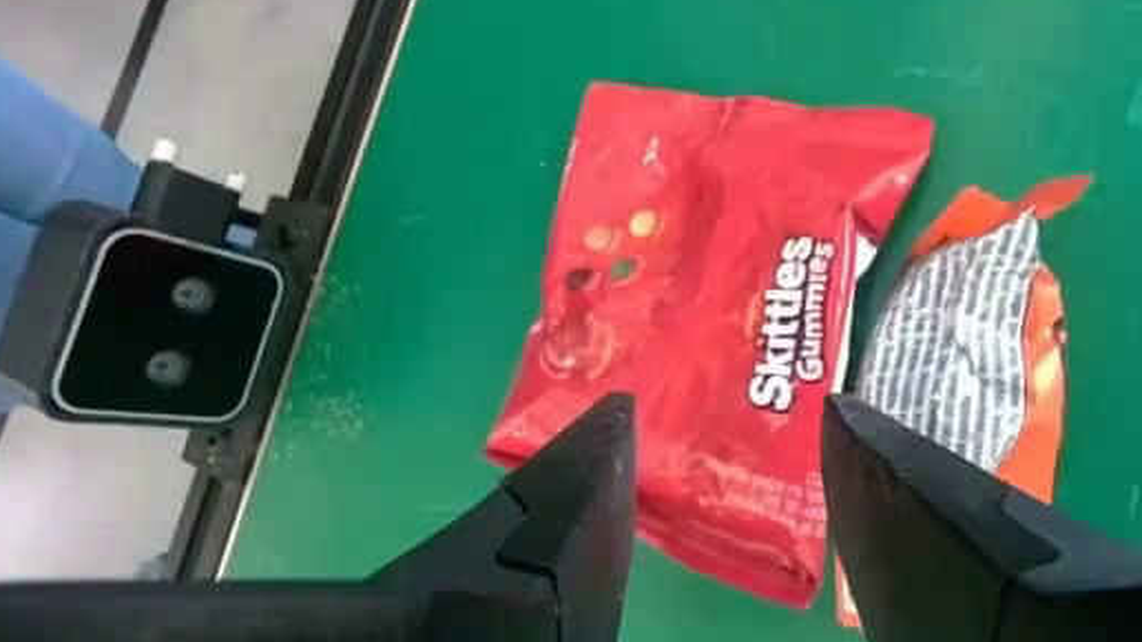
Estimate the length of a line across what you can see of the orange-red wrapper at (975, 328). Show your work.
True span ≈ 3.0 cm
Edge pixels: (878, 319), (1065, 338)
Span in the image = √((1065 − 878)² + (338 − 319)²) = 188 px
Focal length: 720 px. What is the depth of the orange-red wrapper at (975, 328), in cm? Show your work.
Distance from the camera = focal length × true span ÷ span in the image = 720 × 3.0 ÷ 188 = 11.5 cm
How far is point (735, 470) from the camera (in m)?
0.129
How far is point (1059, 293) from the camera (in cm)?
11.9
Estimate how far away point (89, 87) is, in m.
1.640
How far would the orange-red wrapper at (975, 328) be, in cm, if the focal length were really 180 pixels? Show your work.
Distance from the camera = focal length × true span ÷ span in the image = 180 × 3.0 ÷ 188 = 2.9 cm
